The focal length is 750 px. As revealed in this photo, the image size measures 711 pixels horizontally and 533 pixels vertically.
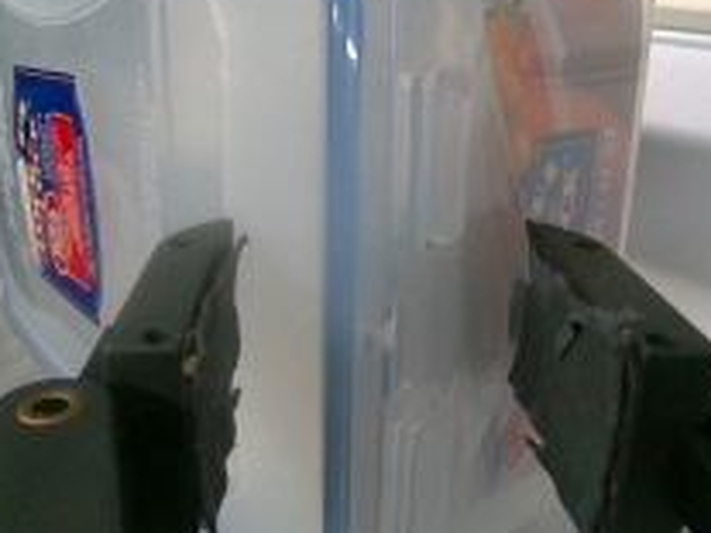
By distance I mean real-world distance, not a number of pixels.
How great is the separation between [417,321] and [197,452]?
32 millimetres

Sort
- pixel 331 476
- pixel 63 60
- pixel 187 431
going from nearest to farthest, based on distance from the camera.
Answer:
pixel 187 431 → pixel 331 476 → pixel 63 60

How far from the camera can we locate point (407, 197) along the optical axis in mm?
86

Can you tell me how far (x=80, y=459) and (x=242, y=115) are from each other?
0.054 meters

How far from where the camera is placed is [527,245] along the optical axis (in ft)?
0.356

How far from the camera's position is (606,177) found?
0.144 m

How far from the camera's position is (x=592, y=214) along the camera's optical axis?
14.5 centimetres

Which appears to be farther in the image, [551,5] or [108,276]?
[108,276]

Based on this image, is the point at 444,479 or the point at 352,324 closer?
the point at 352,324

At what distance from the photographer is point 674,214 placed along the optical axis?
21.6 centimetres

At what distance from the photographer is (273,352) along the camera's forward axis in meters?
0.105

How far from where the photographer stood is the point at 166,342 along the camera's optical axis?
7.4 cm

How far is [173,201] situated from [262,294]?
0.144 feet

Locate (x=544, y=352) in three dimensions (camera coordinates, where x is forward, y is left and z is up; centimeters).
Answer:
(9.8, -2.4, -1.1)

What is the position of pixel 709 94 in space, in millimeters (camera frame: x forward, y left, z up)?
(233, -107, 52)

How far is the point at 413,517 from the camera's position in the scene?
0.102 m

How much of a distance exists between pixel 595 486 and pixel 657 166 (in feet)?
0.547

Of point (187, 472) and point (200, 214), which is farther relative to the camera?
point (200, 214)

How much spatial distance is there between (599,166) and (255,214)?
0.228ft

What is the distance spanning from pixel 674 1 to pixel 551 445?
0.200m

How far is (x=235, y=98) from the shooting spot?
101 millimetres

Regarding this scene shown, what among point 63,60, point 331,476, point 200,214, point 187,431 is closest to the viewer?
point 187,431

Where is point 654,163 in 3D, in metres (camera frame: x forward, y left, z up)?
(0.229, -0.089, 0.031)
